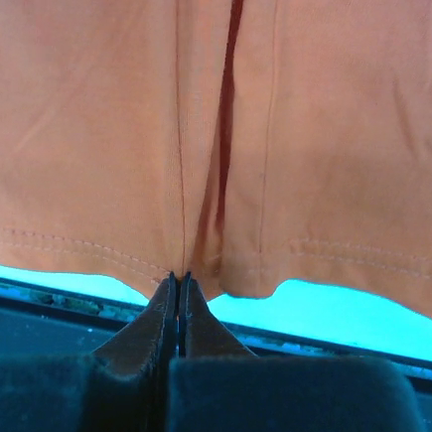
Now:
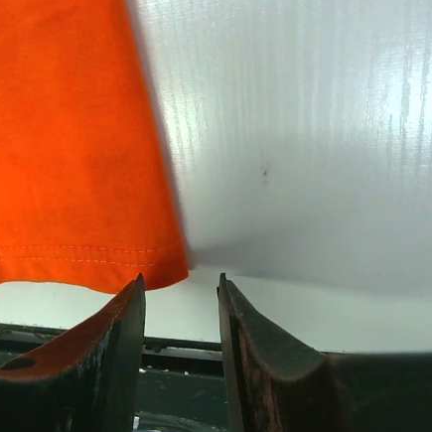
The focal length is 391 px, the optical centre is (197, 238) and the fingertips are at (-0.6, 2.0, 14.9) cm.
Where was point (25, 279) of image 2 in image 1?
[336, 284]
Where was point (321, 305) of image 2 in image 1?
out of view
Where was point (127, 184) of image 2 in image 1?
out of view
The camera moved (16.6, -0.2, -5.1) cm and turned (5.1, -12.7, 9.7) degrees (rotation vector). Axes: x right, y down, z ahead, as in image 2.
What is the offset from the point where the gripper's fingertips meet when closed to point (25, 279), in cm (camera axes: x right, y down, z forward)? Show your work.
Same point in image 1: (336, 284)
Lens distortion: small
Without the rotation = (336, 284) rotated by (-5.1, 12.7, -9.7) degrees = (456, 292)
Disparity in x = 456 - 25 = 431 px
Pixels from centre = 456 - 197 = 259 px
Depth = (focal length * move right - pixels from centre * move ahead) / disparity = (391 * 16.6 - 259 * (-5.1)) / 431 = (6490.6 - (-1320.9)) / 431 = 7811.5 / 431 = 18.1 cm
Right of the camera = (x - centre x) * depth / focal length = (25 - 197) * 18.1 / 391 = -8.0 cm
Down from the camera = (y - centre y) * depth / focal length = (279 - 238) * 18.1 / 391 = 1.9 cm
Offset = (right, down, depth) - fingertips = (-8.0, 1.9, 18.1) - (-0.6, 2.0, 14.9) = (-7.4, -0.1, 3.2) cm
Would closing now pinch that exact spot? no
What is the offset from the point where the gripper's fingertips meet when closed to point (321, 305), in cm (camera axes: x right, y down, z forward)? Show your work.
Same point in image 1: out of view, so can't triangulate
Estimated depth ≈ 15.9 cm
Right of the camera = (x - centre x) * depth / focal length = (321 - 197) * 15.9 / 391 = 5.0 cm
Down from the camera = (y - centre y) * depth / focal length = (305 - 238) * 15.9 / 391 = 2.7 cm
Offset = (right, down, depth) - fingertips = (5.0, 2.7, 15.9) - (-0.6, 2.0, 14.9) = (5.6, 0.7, 1.0) cm
Would closing now pinch that exact spot? no
